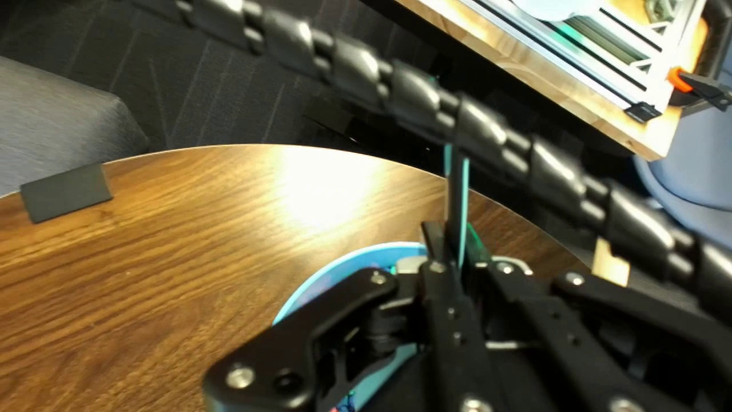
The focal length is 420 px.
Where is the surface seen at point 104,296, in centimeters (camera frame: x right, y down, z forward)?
(-17.3, 5.8, 27.3)

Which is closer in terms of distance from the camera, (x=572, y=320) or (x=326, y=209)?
(x=572, y=320)

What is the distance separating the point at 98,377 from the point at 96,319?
36 mm

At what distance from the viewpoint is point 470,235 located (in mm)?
153

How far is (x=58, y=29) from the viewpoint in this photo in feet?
4.07

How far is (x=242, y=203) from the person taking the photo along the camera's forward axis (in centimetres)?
30.0

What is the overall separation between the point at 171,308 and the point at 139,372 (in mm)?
43

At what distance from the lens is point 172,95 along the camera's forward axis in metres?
1.29

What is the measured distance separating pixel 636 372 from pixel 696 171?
126.8cm

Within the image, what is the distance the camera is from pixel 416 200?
0.33 metres

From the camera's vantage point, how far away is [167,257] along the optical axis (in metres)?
0.28

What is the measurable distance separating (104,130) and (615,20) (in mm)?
988

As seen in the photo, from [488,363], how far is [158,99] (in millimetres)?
1421

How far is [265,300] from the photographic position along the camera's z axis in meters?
0.29

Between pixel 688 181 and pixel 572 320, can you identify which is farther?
pixel 688 181

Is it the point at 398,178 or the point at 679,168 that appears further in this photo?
the point at 679,168

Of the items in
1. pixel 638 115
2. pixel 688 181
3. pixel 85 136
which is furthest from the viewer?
pixel 688 181

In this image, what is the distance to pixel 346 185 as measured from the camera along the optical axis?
0.32 metres

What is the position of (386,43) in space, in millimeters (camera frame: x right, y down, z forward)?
(62, -588, 1505)

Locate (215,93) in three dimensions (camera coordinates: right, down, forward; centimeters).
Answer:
(-48.5, -35.9, 132.2)

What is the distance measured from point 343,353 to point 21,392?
26.8cm

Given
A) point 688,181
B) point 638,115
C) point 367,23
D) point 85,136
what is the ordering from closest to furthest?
point 638,115, point 85,136, point 688,181, point 367,23

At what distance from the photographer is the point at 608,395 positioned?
0.07m
